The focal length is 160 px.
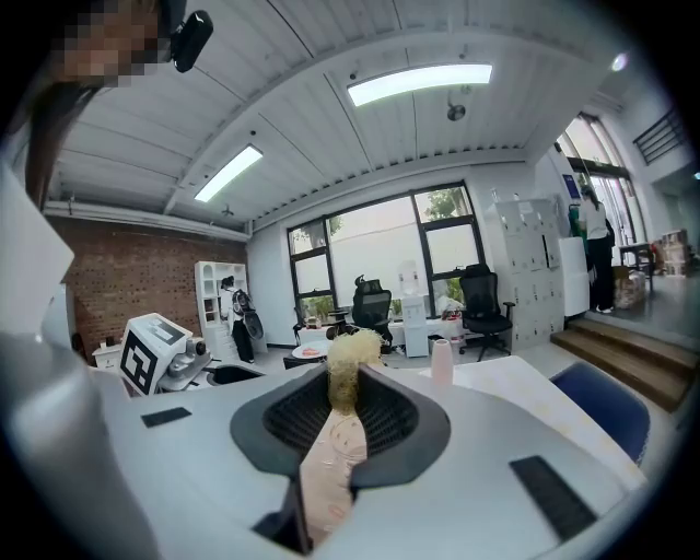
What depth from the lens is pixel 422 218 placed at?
8.048ft

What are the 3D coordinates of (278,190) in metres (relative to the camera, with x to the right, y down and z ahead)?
(-1.123, -1.546, 2.445)

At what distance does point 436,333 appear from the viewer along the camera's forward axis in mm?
2048

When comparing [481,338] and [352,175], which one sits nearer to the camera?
[481,338]

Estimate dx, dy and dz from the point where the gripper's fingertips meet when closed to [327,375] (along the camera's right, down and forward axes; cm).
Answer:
(-0.4, 0.3, -1.4)

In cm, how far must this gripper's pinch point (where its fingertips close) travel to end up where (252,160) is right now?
196.4

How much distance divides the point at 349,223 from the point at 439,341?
2.808m

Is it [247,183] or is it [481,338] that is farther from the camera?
[247,183]

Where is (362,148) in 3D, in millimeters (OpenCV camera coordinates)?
(224, -1772, 1808)

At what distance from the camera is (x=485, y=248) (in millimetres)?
2007

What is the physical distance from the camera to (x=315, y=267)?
318.0 cm

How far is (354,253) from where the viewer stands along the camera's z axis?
2.881 m

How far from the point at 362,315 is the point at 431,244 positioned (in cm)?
161.0

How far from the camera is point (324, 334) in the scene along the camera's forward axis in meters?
2.744

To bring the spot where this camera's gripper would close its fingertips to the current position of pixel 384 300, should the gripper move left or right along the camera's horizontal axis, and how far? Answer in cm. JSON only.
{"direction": "right", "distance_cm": 45.5}

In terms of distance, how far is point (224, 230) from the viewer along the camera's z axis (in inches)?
104.83

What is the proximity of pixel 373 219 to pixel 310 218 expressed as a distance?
122.6 centimetres

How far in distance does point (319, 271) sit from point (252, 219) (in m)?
1.909

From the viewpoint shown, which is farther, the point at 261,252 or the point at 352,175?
the point at 261,252

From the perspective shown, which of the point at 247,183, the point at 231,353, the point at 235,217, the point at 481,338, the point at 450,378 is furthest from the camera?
the point at 235,217

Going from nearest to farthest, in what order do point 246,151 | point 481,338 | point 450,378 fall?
point 450,378
point 246,151
point 481,338

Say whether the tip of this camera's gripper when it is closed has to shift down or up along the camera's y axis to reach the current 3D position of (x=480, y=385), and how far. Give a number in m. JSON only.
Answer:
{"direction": "down", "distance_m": 0.207}

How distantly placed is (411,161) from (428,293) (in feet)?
6.852

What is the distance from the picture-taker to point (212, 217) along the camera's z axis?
101.72 inches

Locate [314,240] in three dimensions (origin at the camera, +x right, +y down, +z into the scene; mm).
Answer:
(-608, -843, 3145)

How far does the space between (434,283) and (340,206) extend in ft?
6.820

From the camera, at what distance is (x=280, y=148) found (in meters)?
1.589
